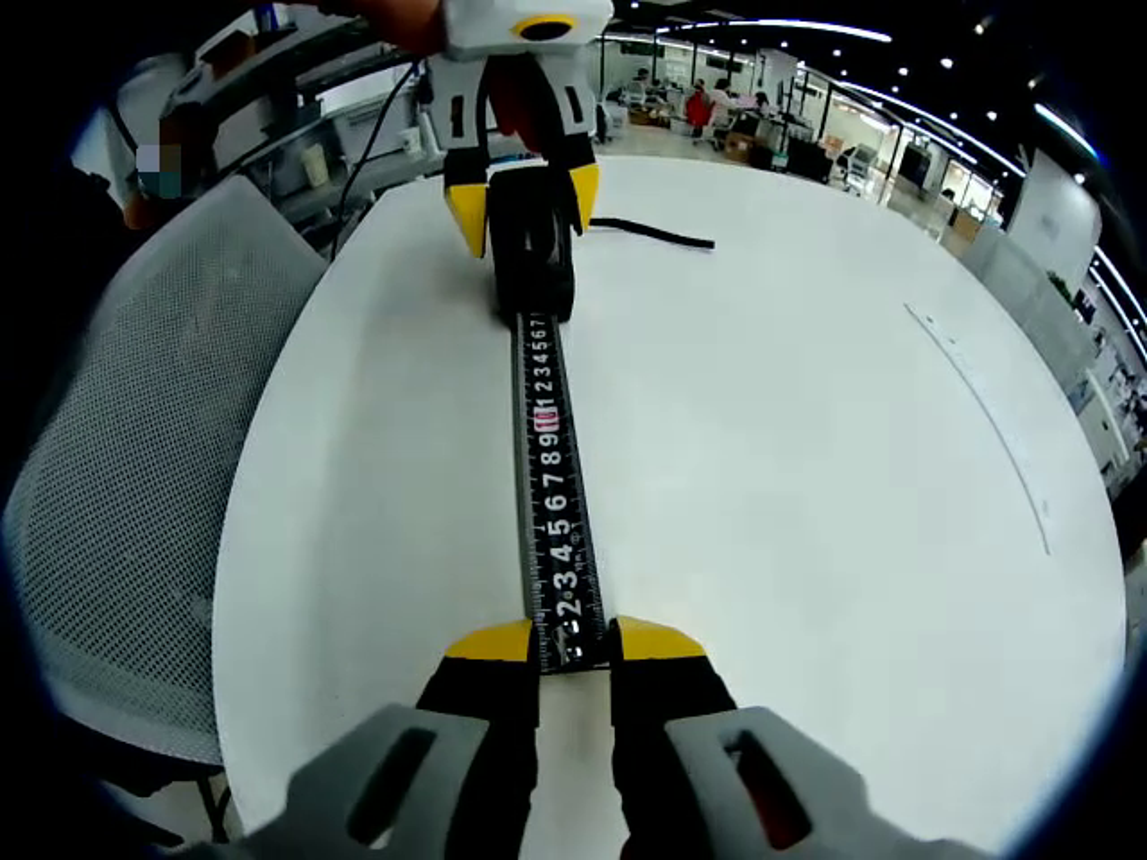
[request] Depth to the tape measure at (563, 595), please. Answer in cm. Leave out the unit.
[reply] 12
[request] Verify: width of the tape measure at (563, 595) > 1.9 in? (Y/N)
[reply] N
